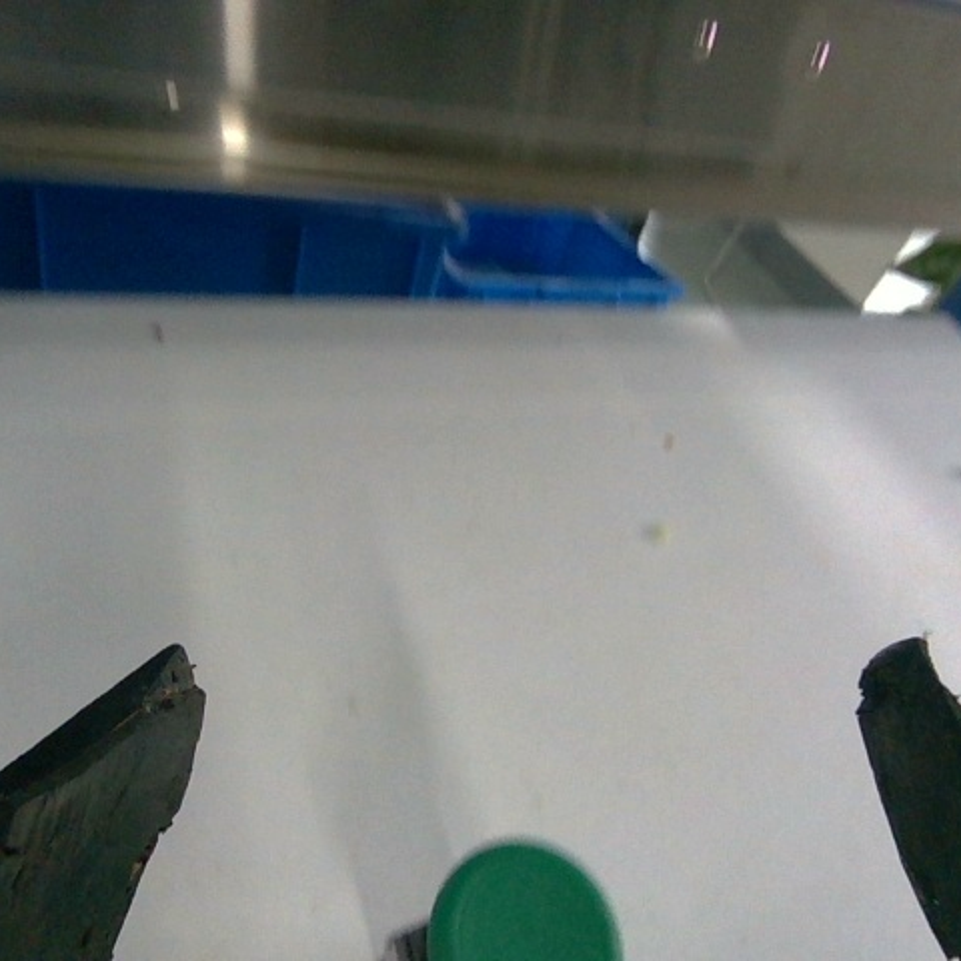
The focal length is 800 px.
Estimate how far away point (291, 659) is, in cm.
27.6
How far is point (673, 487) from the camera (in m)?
0.385
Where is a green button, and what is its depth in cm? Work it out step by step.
Position in the image: (525, 911)
Opposite edges: (437, 899), (605, 899)
Size in pixels = 605 - 437 = 168 px
Actual size ≈ 3.6 cm
Depth = focal length × actual size / size in pixels = 800 × 3.6 / 168 = 17.1 cm
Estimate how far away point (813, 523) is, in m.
0.388
